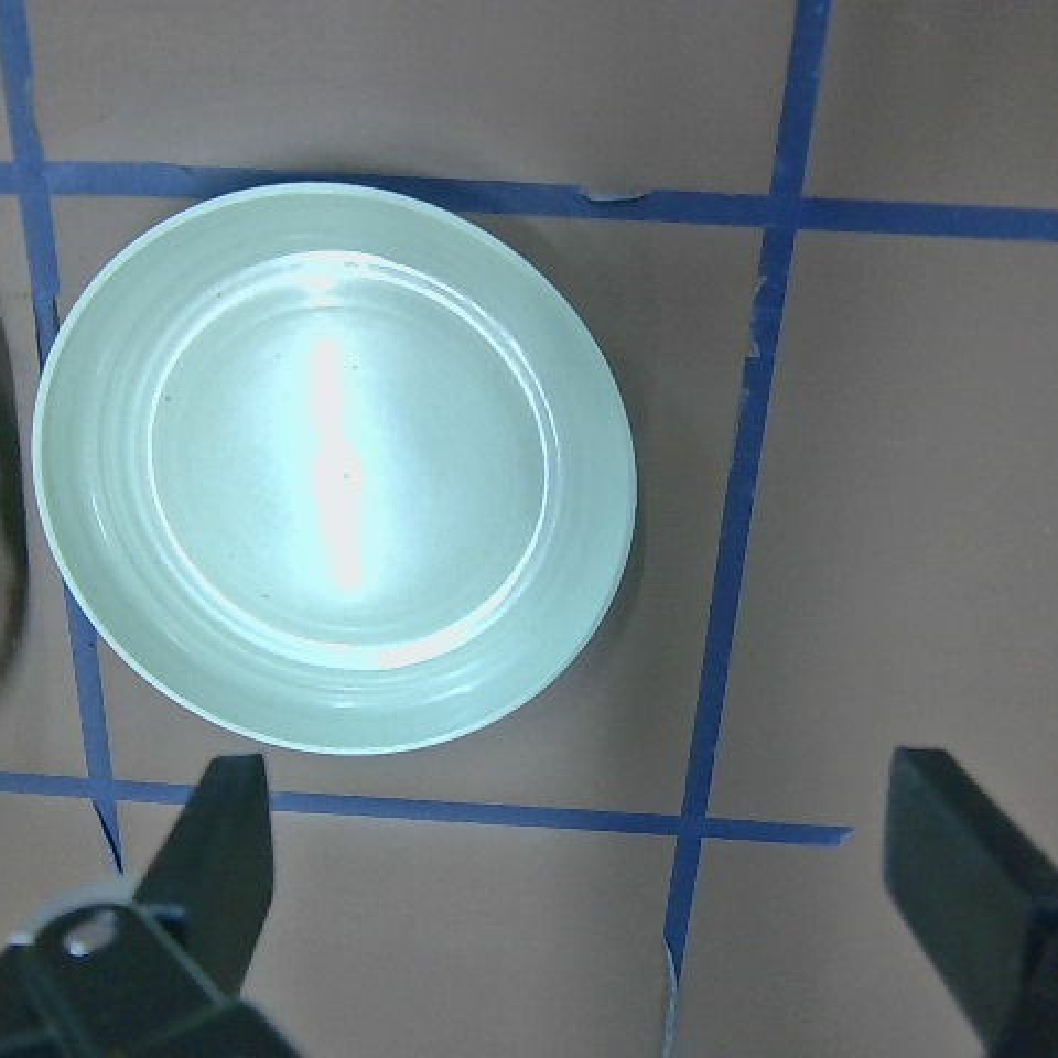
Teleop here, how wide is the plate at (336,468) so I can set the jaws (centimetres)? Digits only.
19.5
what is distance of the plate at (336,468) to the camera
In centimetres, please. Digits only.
35.4
